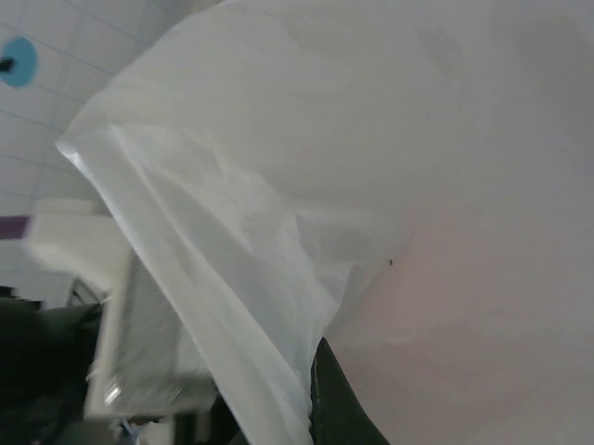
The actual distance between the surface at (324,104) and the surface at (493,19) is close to 14.1 cm.
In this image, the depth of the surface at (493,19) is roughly 27.0 cm.
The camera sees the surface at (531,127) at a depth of 25.2 cm.
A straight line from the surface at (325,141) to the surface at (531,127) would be 14.5 cm long.
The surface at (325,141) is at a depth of 27.8 cm.
